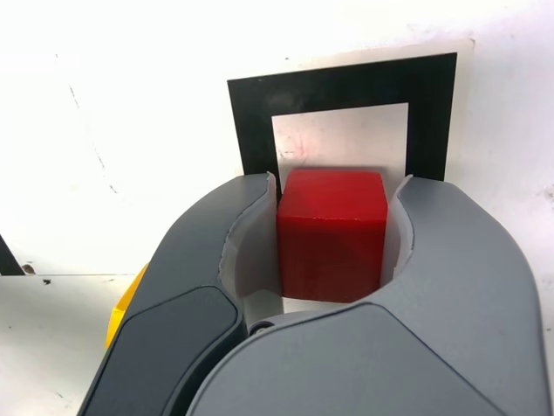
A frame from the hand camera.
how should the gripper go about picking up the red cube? close the fingers gently on two opposite sides of it, then lift straight up.
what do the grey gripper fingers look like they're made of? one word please plastic
Check whether the distance from the camera to the red cube near [332, 235] is below 15cm. Return a boolean. true
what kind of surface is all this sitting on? it's a flat white surface with some scuffs and marks on it.
